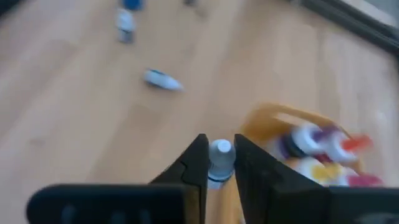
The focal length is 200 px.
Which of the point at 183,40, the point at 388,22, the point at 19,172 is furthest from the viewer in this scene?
the point at 388,22

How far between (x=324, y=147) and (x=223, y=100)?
0.141m

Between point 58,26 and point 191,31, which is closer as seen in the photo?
point 58,26

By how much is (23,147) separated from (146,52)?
0.179 m

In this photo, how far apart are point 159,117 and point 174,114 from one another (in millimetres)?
19

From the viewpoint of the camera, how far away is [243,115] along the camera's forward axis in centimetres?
29.6

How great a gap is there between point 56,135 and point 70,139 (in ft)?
0.046

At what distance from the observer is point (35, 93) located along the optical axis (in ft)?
0.720

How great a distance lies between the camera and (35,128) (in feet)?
0.676

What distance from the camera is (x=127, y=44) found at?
28.2 centimetres

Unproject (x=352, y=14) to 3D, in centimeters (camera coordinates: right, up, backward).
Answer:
(38.6, 24.6, -49.6)

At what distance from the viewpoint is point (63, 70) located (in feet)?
0.788

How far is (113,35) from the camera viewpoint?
0.921ft

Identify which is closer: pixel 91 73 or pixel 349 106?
pixel 91 73

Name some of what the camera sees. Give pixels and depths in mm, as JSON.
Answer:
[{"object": "white cap", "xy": [216, 174], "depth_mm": 100}]

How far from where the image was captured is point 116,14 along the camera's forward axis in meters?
0.298

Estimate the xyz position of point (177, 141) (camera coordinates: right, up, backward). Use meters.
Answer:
(-0.027, -0.036, -0.249)

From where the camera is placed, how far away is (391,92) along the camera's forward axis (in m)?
0.447
